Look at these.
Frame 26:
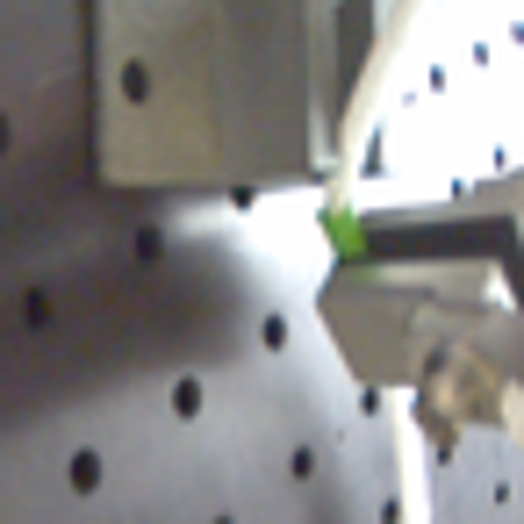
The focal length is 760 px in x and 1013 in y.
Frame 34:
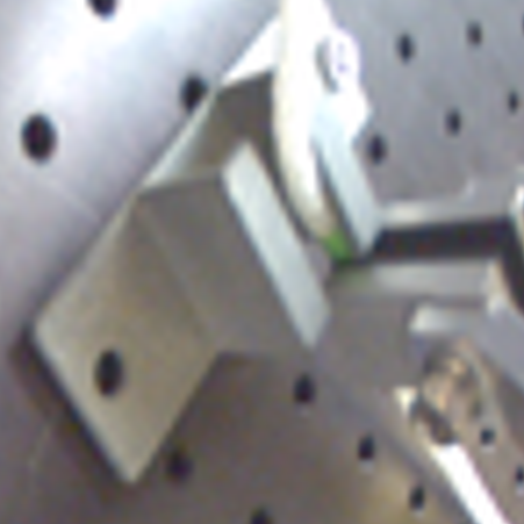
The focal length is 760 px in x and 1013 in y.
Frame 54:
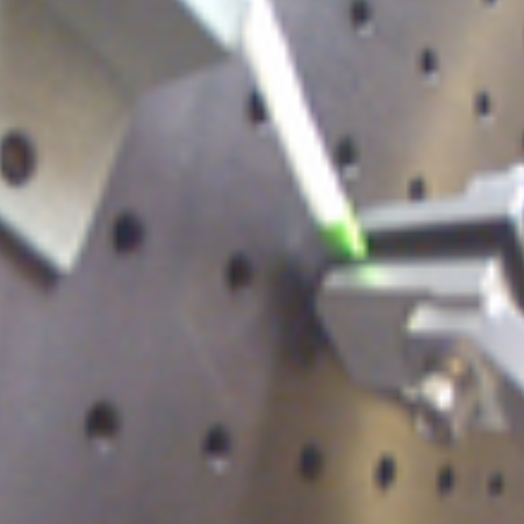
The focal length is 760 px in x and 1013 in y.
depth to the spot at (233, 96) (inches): 5.5
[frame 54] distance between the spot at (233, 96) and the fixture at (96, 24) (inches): 1.4
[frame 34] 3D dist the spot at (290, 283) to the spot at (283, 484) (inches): 2.0
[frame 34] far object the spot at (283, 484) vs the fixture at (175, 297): spot at (283, 484)
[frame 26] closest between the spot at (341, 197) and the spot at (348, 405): spot at (341, 197)
